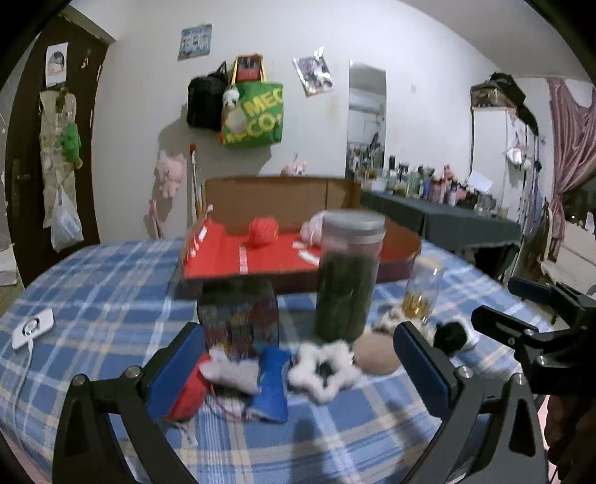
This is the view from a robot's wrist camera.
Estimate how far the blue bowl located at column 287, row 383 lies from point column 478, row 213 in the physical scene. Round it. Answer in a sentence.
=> The camera can't see the blue bowl from here.
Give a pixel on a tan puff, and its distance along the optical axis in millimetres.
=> column 374, row 357, 194 mm
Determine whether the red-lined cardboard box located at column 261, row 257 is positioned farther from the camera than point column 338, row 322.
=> Yes
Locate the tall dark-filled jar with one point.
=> column 350, row 276
